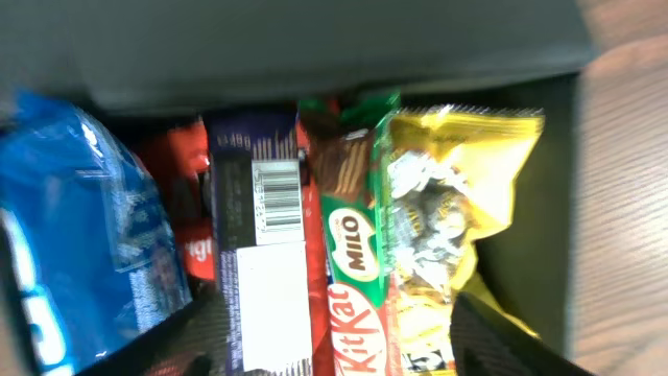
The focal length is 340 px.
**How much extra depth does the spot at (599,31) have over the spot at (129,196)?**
Close to 9.3 cm.

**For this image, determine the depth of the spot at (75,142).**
It's about 9.1 cm away.

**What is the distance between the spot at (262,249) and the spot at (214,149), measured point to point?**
I get 3.8 cm.

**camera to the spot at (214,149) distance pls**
Approximately 11.7 cm.

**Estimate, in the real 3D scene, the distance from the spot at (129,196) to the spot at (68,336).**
Around 4.2 cm.

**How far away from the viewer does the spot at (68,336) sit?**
Depth: 9.3 cm.

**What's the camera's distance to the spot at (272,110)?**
11.9 cm from the camera.

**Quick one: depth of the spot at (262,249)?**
That's 12.1 cm.

